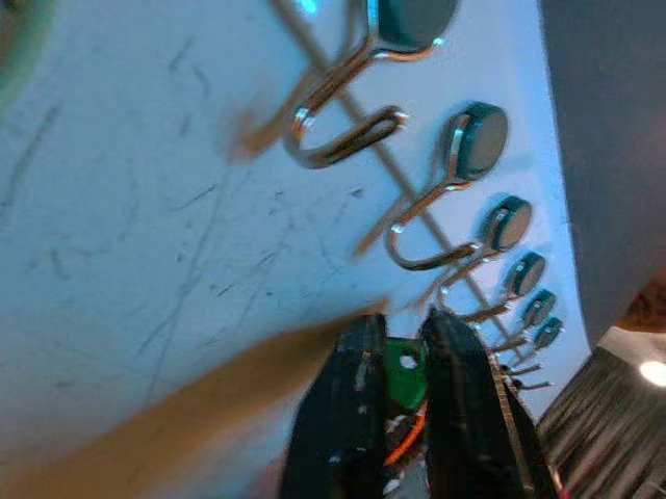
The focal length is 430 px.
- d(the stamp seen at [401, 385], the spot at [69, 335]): not in this picture
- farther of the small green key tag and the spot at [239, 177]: the small green key tag
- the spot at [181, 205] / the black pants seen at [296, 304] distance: not visible
